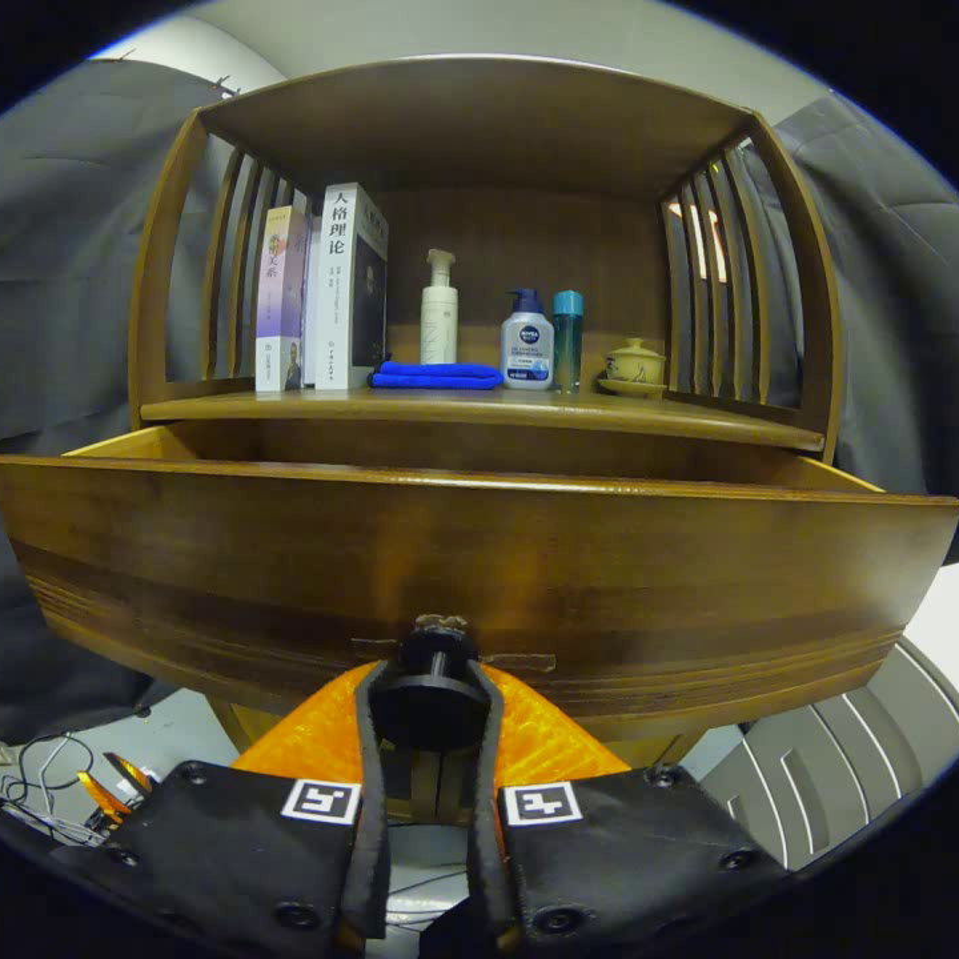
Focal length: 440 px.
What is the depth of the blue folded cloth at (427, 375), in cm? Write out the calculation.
True size: about 13.6 cm
Opposite edges: (372, 375), (504, 377)
Size in pixels = sqrt((504 - 372)^2 + (377 - 375)^2) = 132 px
Depth = focal length * true size / size in pixels = 440 * 13.6 / 132 = 45.3 cm
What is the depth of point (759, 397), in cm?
31.4
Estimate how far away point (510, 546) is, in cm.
14.0
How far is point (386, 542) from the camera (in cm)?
14.3
